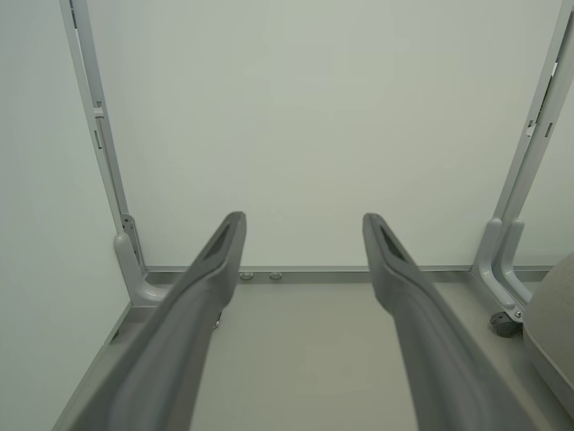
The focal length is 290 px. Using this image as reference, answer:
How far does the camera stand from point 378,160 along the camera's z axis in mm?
655

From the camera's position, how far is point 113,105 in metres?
0.57

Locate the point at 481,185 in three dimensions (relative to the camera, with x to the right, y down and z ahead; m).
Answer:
(0.476, -0.073, 0.693)

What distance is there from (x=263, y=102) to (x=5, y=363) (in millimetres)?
558

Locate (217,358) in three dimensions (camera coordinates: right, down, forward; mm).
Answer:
(-145, 301, 624)

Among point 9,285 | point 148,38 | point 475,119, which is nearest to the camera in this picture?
point 9,285

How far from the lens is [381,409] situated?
535mm

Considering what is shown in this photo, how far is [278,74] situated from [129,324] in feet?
2.12

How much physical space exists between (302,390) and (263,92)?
1.927 ft

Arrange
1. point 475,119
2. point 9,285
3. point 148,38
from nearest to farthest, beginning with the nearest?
point 9,285
point 148,38
point 475,119

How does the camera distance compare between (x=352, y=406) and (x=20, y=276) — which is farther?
(x=352, y=406)

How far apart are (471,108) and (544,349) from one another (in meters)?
0.50

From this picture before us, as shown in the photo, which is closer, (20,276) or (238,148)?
(20,276)

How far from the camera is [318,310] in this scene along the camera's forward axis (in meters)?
0.74

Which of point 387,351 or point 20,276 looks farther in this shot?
point 387,351

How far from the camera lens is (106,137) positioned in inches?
23.38

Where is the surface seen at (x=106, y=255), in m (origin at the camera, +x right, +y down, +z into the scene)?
(-0.337, 0.075, 0.554)

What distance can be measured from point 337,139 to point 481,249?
50.7cm

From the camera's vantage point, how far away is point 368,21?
20.70 inches

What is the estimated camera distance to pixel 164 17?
50.9 centimetres

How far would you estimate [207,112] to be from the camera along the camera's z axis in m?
0.59

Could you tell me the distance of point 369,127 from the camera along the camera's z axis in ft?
2.03

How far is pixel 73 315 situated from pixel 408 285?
1.840 ft
